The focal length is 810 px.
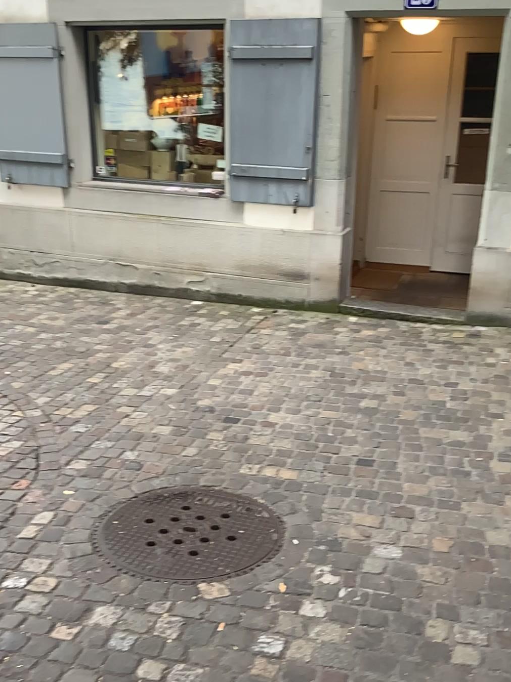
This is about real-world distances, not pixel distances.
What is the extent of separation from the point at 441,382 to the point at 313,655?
8.32 ft

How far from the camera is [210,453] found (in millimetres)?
3747

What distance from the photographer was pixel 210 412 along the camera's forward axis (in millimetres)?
4242

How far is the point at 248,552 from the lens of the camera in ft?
9.57

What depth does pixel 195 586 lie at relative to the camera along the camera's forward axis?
269 centimetres

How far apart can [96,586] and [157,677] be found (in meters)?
0.54

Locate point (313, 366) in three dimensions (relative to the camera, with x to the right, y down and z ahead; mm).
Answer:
(350, 159, 4927)

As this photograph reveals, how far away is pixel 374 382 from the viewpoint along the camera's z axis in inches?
182

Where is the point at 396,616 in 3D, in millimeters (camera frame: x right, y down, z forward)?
(444, 869, 2519)

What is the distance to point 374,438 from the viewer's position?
388cm

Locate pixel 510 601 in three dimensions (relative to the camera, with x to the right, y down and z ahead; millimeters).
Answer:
(819, 839, 2594)

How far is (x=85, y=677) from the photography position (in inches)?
87.7

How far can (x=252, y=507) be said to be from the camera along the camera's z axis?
10.7ft

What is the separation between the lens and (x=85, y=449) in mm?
3806

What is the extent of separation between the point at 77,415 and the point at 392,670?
242cm
